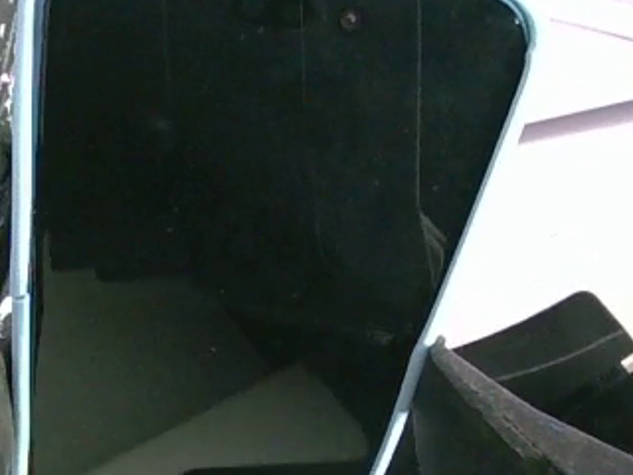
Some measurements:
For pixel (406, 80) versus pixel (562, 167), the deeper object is pixel (562, 167).
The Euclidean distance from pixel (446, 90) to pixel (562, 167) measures 615 mm.
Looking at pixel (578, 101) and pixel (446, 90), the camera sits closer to pixel (446, 90).
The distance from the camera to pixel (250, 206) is 122 mm.
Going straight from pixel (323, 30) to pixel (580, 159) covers 628 mm.
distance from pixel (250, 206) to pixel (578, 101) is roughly 634 mm
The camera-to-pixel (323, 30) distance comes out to 108 mm.
